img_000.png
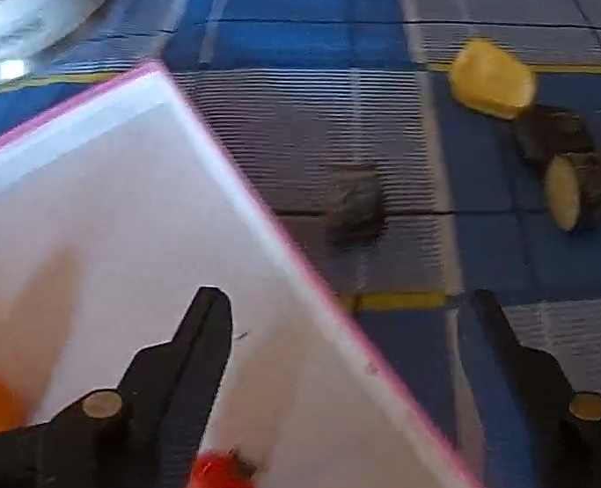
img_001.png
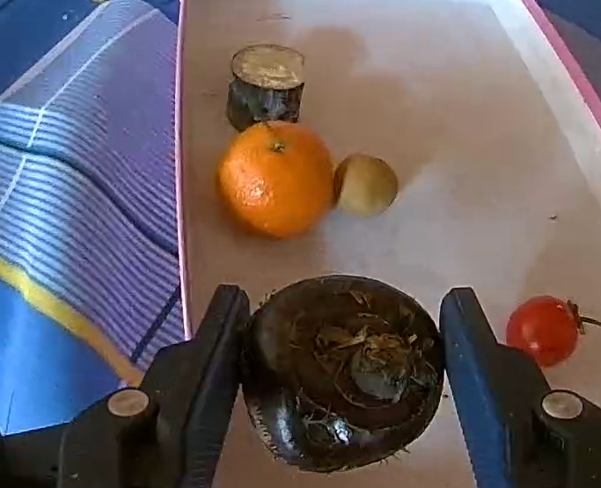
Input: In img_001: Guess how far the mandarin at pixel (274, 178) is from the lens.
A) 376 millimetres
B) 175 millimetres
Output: B)
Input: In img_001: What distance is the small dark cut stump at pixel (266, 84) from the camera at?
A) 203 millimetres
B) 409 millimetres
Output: A)
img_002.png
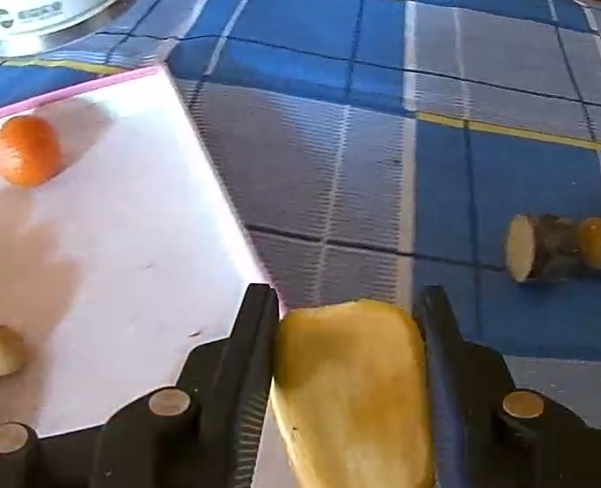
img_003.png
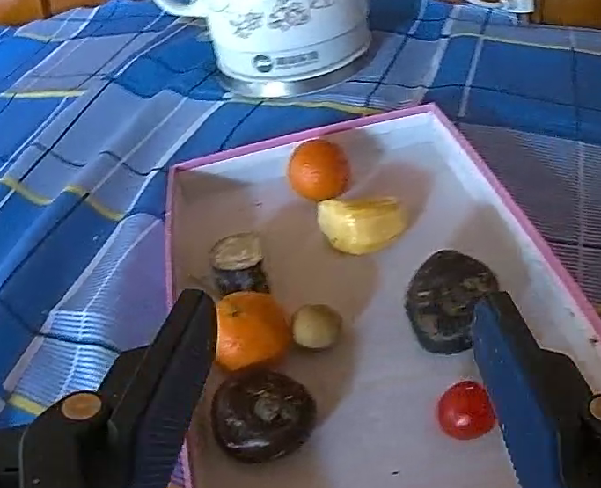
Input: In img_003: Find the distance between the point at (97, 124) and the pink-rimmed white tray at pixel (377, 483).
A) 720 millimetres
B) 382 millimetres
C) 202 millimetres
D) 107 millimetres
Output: B)
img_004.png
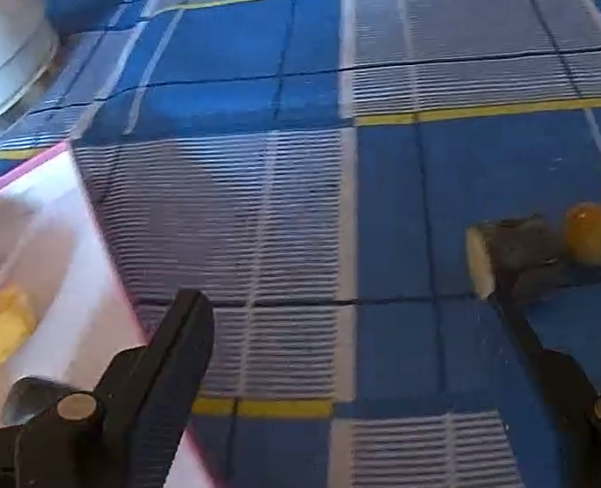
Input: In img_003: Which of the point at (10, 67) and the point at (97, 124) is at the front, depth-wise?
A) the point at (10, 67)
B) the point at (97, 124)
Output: B)
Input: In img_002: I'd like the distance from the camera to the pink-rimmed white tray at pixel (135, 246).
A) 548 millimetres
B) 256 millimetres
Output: B)
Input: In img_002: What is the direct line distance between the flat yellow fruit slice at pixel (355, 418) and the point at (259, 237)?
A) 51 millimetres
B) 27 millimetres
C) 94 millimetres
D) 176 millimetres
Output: D)
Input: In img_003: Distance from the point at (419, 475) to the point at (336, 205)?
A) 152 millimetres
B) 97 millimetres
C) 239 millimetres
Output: A)
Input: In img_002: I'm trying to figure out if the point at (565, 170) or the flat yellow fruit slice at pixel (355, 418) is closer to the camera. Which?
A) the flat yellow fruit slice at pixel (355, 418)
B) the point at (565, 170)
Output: A)
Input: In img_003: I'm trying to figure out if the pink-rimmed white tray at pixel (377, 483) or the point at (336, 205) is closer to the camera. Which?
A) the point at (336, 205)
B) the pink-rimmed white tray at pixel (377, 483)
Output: B)
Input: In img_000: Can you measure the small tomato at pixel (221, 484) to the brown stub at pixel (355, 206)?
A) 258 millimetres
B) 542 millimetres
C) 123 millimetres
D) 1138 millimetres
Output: C)
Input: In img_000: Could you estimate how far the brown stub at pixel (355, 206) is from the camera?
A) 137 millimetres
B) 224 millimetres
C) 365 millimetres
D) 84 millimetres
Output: B)
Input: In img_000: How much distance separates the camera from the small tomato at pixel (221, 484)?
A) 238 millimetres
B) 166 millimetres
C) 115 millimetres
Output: B)
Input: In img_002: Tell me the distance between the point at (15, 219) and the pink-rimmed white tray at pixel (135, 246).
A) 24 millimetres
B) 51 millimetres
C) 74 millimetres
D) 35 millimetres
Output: C)
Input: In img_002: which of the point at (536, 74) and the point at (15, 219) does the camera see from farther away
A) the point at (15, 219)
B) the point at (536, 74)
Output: B)
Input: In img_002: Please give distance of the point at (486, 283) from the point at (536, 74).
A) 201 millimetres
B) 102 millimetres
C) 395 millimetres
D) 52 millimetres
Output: A)
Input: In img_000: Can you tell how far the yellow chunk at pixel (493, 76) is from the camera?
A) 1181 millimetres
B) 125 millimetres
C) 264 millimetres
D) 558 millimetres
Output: C)
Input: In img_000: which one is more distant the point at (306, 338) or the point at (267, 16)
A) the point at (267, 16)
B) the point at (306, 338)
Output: A)
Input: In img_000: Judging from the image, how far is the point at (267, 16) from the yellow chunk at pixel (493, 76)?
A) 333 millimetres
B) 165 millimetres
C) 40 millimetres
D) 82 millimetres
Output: B)
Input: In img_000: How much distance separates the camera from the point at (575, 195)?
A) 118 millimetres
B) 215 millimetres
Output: B)
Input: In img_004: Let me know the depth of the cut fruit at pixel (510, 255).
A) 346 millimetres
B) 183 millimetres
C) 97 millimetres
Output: B)
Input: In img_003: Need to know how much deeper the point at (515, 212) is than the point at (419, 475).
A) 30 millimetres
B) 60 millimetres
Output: B)
